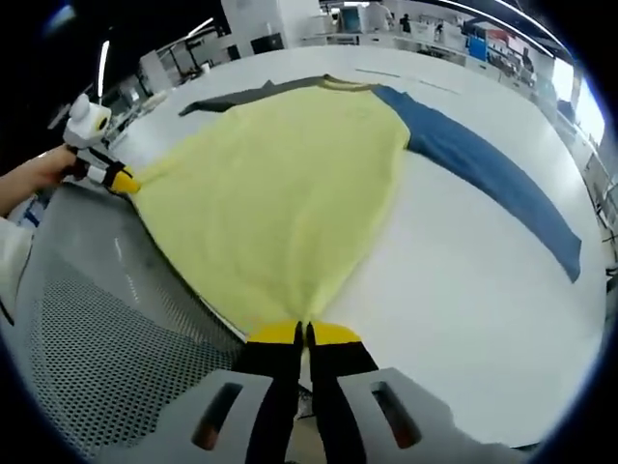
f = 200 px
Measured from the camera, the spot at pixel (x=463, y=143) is 18.6 centimetres away.
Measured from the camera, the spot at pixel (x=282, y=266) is 15.0 centimetres away.
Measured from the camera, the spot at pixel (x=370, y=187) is 17.4 centimetres away.
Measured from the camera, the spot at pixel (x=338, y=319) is 12.4 centimetres away.
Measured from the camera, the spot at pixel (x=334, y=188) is 18.1 centimetres away.
